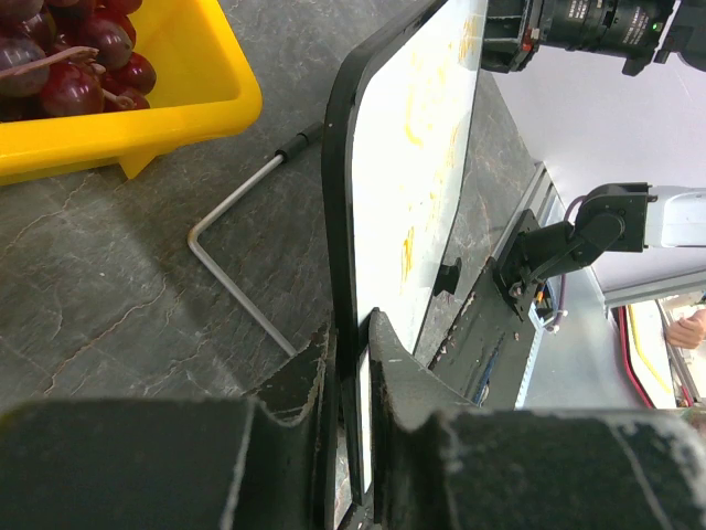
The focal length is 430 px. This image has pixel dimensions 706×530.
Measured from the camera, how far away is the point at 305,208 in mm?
289

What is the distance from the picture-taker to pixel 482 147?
1.888ft

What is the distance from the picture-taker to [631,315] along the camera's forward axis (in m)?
0.840

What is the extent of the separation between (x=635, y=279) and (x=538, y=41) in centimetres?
58.0

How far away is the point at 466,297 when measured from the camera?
0.424m

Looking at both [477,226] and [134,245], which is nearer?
[134,245]

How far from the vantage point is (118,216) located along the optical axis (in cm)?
19.7

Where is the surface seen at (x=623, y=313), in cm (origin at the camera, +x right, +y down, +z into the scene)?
(50.7, 9.0, 82.4)

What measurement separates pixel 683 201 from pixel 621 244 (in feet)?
0.220

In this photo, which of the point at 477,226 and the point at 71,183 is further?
the point at 477,226

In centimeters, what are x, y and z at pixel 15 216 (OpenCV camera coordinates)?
(-13.4, -1.9, 16.7)

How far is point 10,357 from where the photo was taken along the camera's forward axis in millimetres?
154

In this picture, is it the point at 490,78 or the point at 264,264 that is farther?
the point at 490,78

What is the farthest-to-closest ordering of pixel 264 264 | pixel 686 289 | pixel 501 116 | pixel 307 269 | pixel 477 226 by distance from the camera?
pixel 686 289
pixel 501 116
pixel 477 226
pixel 307 269
pixel 264 264

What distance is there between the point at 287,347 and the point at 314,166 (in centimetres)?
13.4

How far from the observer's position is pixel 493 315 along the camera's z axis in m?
0.453

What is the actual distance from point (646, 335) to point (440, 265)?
0.774 metres

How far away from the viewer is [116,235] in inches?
7.62

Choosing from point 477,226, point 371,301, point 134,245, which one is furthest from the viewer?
point 477,226

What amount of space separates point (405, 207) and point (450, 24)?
0.090 meters

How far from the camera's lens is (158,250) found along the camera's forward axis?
0.206 metres

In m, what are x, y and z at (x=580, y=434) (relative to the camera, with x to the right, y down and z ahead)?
(0.019, 0.014, 0.036)

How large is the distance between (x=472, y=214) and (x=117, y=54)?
385 millimetres
